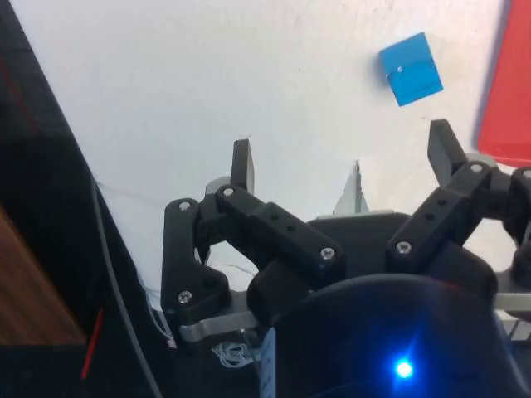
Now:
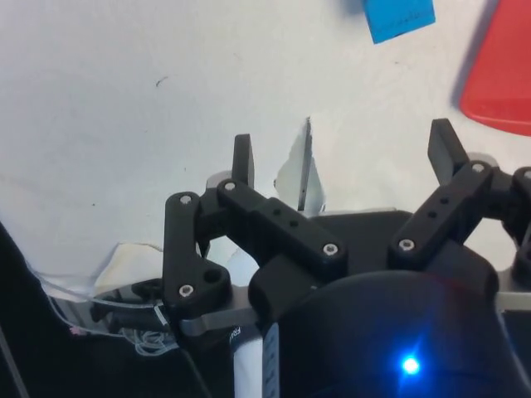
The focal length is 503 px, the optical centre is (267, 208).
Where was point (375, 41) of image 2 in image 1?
[400, 104]
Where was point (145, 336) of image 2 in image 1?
[228, 349]
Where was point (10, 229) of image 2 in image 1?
[131, 252]
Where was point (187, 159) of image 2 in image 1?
[265, 195]
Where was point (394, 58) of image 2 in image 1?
[420, 114]
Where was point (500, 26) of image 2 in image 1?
[499, 88]
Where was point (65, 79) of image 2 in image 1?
[181, 138]
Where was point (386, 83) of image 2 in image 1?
[416, 133]
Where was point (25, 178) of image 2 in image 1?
[147, 212]
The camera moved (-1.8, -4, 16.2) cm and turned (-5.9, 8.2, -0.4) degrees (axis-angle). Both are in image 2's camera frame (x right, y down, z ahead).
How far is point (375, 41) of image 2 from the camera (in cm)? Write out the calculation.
Same point in image 1: (400, 104)
Lens distortion: small
With the camera's turn undone = (400, 104) rotated by (5.9, -8.2, 0.4) degrees = (329, 53)
Disparity in x = 329 - 375 = -46 px
Pixels from centre = 329 - 267 = 62 px
Depth = (focal length · move right - pixels from centre · move ahead) / disparity = (503 · (-1.8) - 62 · 16.2) / (-46) = (-905.4 - 1004.4) / (-46) = -1909.8 / (-46) = 41.5 cm
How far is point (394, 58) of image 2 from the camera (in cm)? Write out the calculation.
Same point in image 1: (420, 114)
Lens distortion: small
With the camera's turn undone = (420, 114) rotated by (5.9, -8.2, 0.4) degrees = (348, 64)
Disparity in x = 348 - 394 = -46 px
Pixels from centre = 348 - 267 = 81 px
Depth = (focal length · move right - pixels from centre · move ahead) / disparity = (503 · (-1.8) - 81 · 16.2) / (-46) = (-905.4 - 1312.2) / (-46) = -2217.6 / (-46) = 48.2 cm
